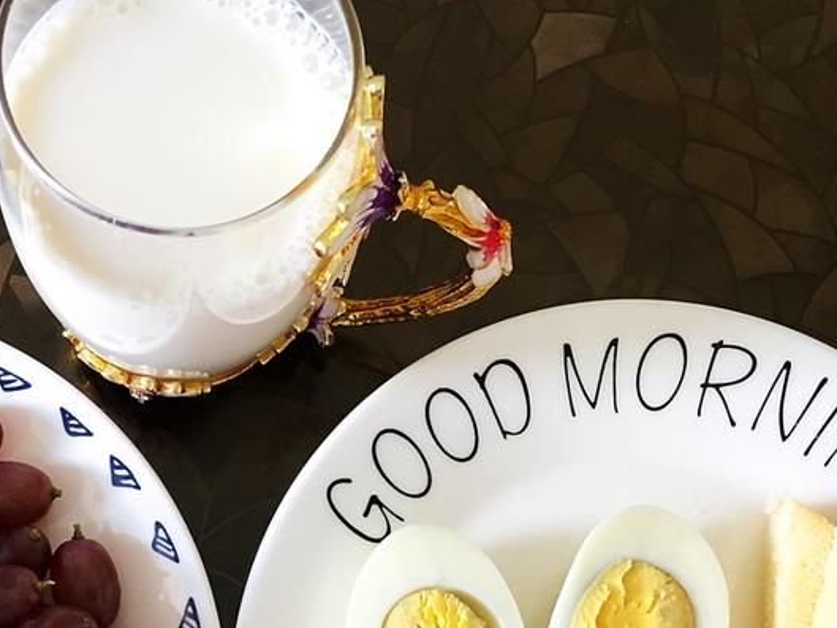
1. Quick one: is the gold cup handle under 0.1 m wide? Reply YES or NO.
YES
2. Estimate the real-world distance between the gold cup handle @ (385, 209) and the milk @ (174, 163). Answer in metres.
Estimated: 0.050 m.
